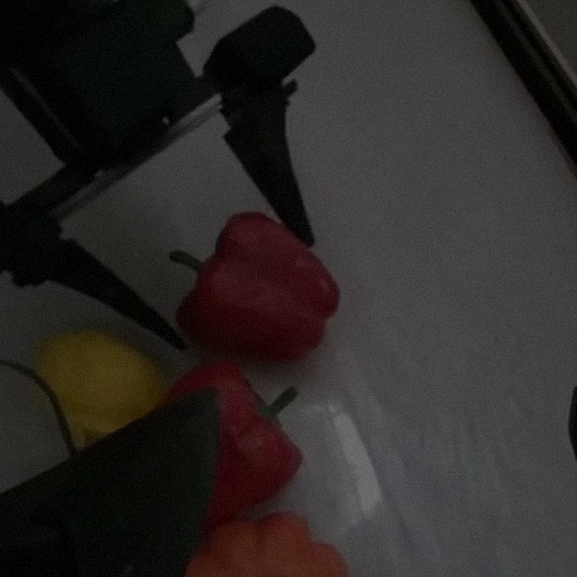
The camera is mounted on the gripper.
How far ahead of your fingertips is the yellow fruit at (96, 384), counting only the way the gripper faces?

around 0.139 m

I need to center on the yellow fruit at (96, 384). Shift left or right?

left

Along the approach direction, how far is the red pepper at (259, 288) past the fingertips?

around 0.173 m

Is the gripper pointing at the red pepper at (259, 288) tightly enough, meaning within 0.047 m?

no

